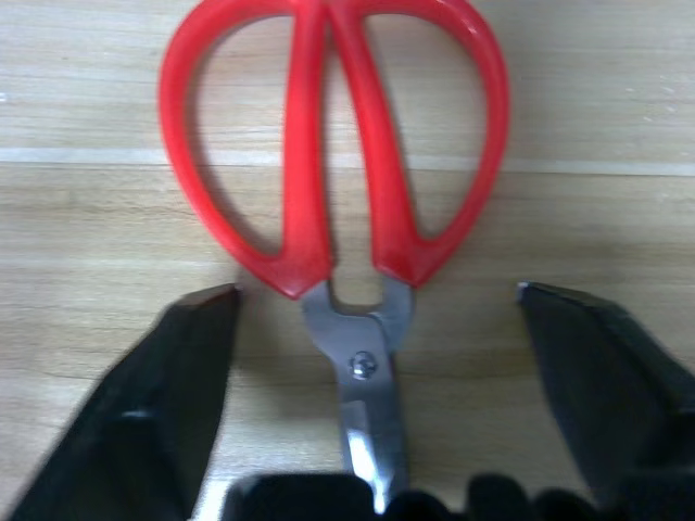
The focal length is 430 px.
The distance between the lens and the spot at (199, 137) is 115 mm.
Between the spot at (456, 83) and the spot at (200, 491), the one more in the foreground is the spot at (200, 491).
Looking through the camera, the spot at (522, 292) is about 105 mm away.
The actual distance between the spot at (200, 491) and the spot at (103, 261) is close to 65 mm.
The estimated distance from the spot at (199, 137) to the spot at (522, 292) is 93 mm.
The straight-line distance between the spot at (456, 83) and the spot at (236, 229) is 71 mm.
